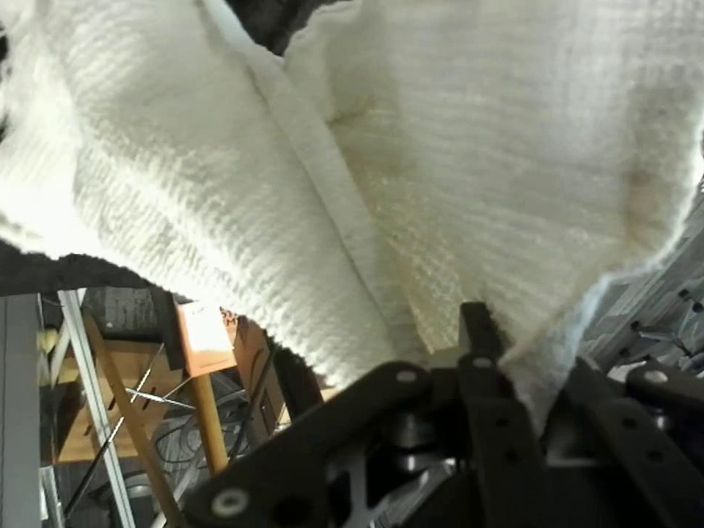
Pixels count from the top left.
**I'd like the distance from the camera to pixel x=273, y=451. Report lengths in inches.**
3.8 inches or so.

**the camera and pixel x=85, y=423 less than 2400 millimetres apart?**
yes

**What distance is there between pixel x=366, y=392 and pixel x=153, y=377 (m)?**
Close to 1.791 metres.

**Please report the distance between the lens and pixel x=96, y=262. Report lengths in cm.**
Estimated at 46.8 centimetres.

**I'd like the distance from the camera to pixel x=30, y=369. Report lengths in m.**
Around 1.087 metres.

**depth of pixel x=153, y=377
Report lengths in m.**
1.760 metres, roughly.

